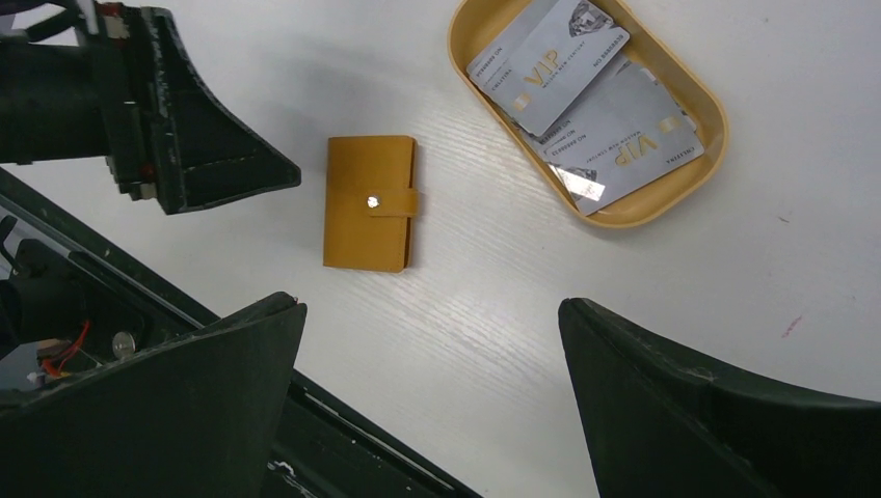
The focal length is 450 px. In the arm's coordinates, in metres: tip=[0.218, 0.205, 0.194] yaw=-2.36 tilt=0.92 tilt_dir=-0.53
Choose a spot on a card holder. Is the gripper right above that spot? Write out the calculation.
Card holder: pixel (371, 204)
Spot straight below the gripper: (515, 274)
Error right in the picture ≈ -0.106 m
Error up in the picture ≈ 0.051 m
Picture right, in the arm's axes = (cos(yaw), sin(yaw)) = (cos(-2.36), sin(-2.36)) = (-0.710, -0.704)
Picture up, in the arm's axes = (-sin(yaw), cos(yaw)) = (0.704, -0.710)
Move = error right * picture right + error up * picture up = -0.106 * (-0.710, -0.704) + 0.051 * (0.704, -0.710) = (0.111, 0.038) m
Target = tip + move = (0.218, 0.205) + (0.111, 0.038) = (0.329, 0.243) m
Length of the move = sqrt(0.111^2 + 0.038^2) = 0.117 m
Lined up (within 0.02 m)? 0.117 >= 0.02, so no
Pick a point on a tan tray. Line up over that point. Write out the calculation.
Tan tray: pixel (674, 186)
Spot straight below the gripper: (515, 274)
Error right in the picture ≈ 0.104 m
Error up in the picture ≈ 0.060 m
Picture right, in the arm's axes = (cos(yaw), sin(yaw)) = (cos(-2.36), sin(-2.36)) = (-0.710, -0.704)
Picture up, in the arm's axes = (-sin(yaw), cos(yaw)) = (0.704, -0.710)
Move = error right * picture right + error up * picture up = 0.104 * (-0.710, -0.704) + 0.060 * (0.704, -0.710) = (-0.032, -0.116) m
Target = tip + move = (0.218, 0.205) + (-0.032, -0.116) = (0.186, 0.089) m
Length of the move = sqrt((-0.032)^2 + (-0.116)^2) = 0.120 m
Already lined up (within 0.02 m)? 0.120 >= 0.02, so no
